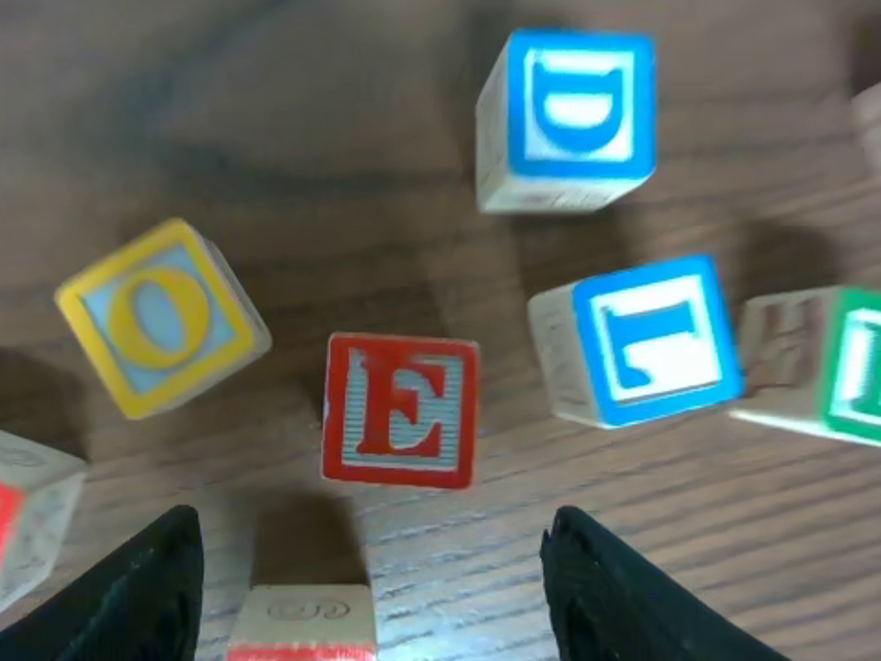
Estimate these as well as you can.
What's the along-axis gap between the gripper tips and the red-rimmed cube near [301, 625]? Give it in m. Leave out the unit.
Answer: 0.012
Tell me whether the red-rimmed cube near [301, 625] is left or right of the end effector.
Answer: left
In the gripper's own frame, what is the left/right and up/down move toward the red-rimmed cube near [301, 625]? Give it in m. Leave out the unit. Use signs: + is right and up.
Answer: -0.013, -0.036
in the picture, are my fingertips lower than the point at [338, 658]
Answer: no
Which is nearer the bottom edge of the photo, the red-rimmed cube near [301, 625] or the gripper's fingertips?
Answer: the red-rimmed cube near [301, 625]
